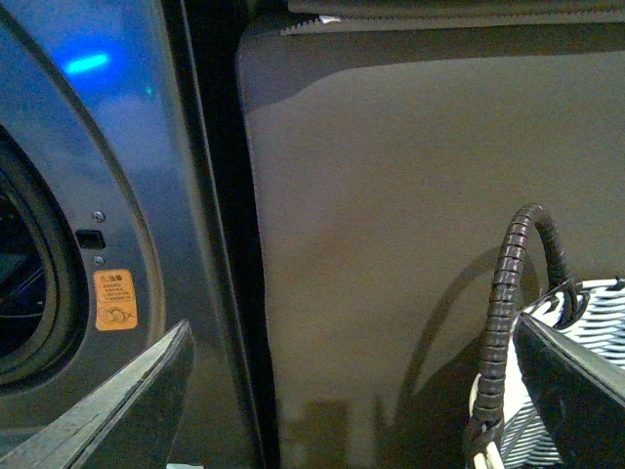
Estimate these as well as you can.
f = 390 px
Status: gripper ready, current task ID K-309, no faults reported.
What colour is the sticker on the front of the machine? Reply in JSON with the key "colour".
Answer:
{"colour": "orange"}
Estimate the distance between the camera and the spot at (39, 365). Answer in a sentence.
Answer:
The camera is 359 millimetres from the spot at (39, 365).
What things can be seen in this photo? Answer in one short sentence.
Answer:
There is a front-loading washing machine, a grey panel beside it, a dark curved handle, something black-and-white striped, and two gripper fingers.
How far off is the spot at (580, 439) from whoever took this picture? Answer in a sentence.
Answer:
The camera is 80 millimetres from the spot at (580, 439).
how much further back is the point located at (586, 323) compared to the spot at (453, 22)
Tell me briefly.
Answer:
84 millimetres.
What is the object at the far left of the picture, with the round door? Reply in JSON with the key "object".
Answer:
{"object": "washing machine"}
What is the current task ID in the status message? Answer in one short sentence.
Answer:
The current task ID is K-309.
